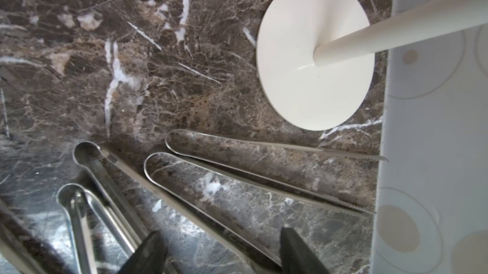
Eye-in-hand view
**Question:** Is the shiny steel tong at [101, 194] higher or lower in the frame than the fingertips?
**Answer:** In the frame, the shiny steel tong at [101, 194] appears higher than the fingertips.

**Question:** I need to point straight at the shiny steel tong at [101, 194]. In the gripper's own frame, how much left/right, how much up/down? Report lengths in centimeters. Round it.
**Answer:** Go 10 centimeters to the left and 3 centimeters down.

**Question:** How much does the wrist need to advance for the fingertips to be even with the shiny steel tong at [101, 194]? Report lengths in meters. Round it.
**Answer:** Looks like 0.06 meters.

